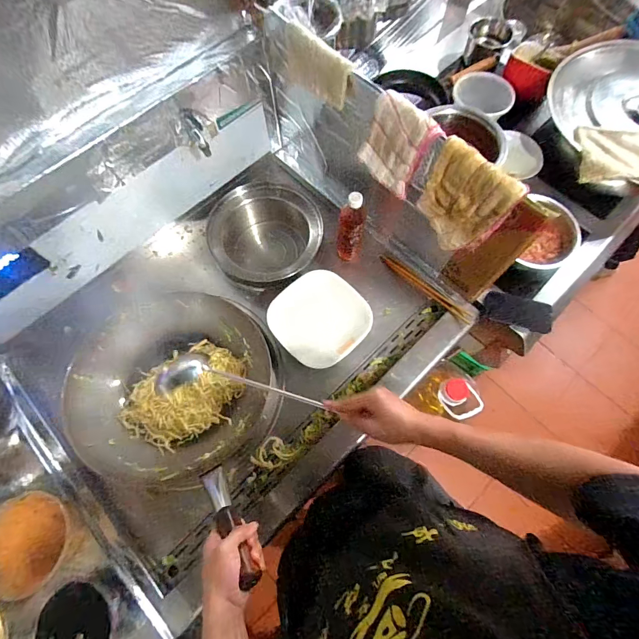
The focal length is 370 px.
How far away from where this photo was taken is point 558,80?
3.316ft

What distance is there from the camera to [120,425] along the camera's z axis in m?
0.779

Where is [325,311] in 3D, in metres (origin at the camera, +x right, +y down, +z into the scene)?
(0.015, -0.020, 0.901)

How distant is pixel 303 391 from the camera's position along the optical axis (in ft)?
3.200

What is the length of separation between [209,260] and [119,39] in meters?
0.537

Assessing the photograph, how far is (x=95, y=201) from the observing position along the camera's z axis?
0.836m

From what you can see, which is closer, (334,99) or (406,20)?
(334,99)

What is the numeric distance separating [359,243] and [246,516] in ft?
2.442

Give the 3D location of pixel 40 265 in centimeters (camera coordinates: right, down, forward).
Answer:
(-65.0, -12.5, 85.3)

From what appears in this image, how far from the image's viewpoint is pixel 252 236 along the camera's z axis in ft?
3.785

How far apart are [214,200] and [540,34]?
151.1 centimetres

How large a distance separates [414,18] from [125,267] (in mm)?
1142

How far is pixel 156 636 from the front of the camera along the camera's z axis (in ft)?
2.339

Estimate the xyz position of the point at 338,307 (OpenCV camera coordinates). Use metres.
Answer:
(0.046, -0.028, 0.900)

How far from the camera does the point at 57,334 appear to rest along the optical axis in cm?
100.6

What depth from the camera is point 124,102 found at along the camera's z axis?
0.791 metres

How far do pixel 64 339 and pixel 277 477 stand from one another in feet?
2.300

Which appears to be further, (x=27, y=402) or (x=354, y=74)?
(x=27, y=402)

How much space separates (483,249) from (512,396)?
3.740ft

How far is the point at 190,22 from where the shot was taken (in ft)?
2.567

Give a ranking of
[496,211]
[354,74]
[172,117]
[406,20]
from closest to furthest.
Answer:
1. [496,211]
2. [354,74]
3. [172,117]
4. [406,20]

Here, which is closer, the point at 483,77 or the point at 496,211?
the point at 496,211

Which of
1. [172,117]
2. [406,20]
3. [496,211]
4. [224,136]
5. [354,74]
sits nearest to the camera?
[496,211]
